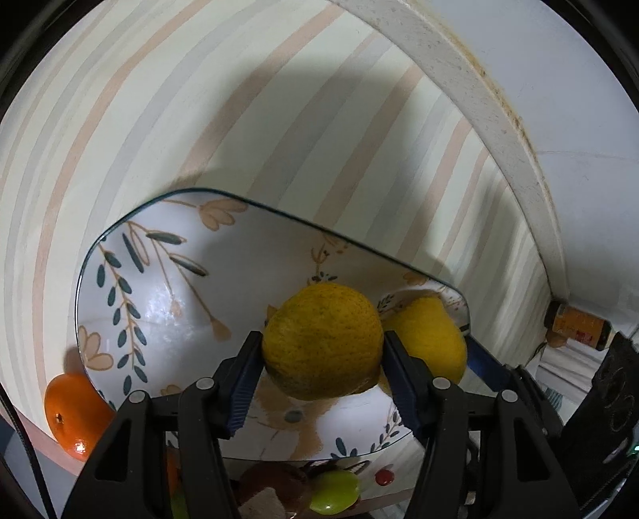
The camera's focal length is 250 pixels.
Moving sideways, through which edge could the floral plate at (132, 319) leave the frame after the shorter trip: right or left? left
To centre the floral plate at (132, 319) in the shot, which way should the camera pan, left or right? left
